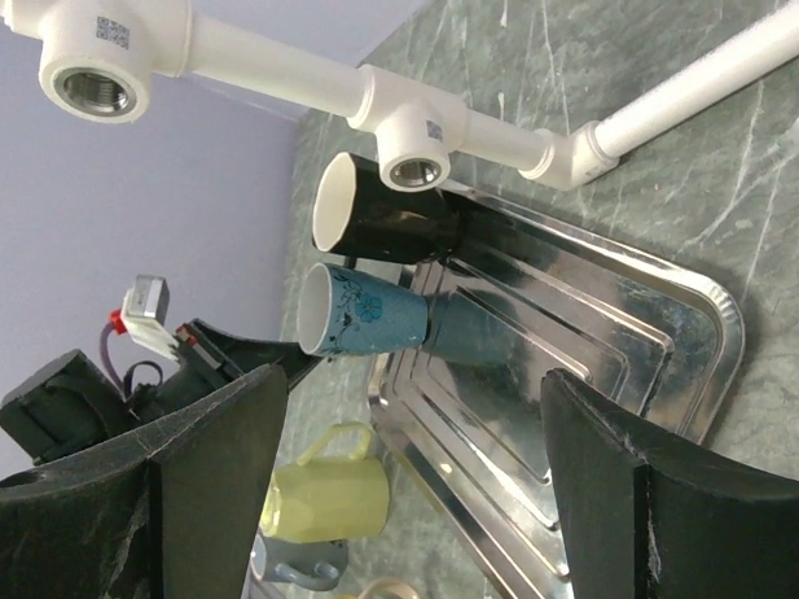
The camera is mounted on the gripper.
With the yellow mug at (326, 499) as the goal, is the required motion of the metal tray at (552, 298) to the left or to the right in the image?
left
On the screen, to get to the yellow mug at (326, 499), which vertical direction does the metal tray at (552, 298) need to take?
down
